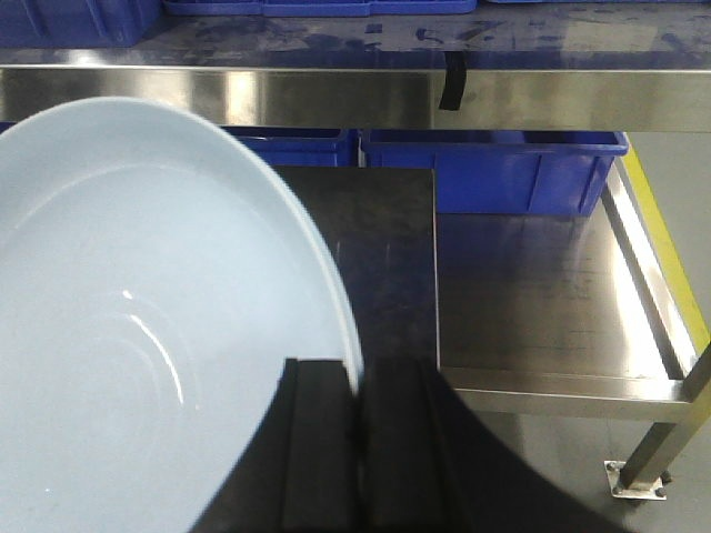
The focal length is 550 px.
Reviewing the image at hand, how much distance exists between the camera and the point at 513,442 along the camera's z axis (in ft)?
3.859

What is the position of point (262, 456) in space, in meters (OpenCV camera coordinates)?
(-0.014, 0.032, 0.086)

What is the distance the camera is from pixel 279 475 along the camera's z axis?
0.268ft

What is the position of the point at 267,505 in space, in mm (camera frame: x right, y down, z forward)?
(-12, 35, 76)

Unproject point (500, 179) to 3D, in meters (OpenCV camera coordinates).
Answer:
(0.284, -0.135, 1.090)

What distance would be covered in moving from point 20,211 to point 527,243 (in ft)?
3.363

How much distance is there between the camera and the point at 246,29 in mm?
594

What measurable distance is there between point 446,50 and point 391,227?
176mm

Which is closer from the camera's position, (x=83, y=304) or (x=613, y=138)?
(x=83, y=304)

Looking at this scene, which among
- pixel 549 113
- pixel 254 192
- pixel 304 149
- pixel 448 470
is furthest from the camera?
pixel 304 149

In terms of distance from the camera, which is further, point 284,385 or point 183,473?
point 183,473

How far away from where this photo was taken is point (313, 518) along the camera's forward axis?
7.4cm

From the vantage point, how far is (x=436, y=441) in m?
0.088

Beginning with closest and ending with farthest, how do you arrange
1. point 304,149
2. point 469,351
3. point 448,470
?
1. point 448,470
2. point 469,351
3. point 304,149

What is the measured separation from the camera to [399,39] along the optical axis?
54.9 cm

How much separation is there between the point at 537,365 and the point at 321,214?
0.530 meters

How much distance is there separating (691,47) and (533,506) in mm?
568

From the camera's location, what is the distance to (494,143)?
103.4 cm

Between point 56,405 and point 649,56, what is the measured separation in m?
0.527

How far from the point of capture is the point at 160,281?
168mm

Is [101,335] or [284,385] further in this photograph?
[101,335]

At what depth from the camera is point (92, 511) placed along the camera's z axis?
15.7 cm

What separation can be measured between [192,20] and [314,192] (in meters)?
0.264
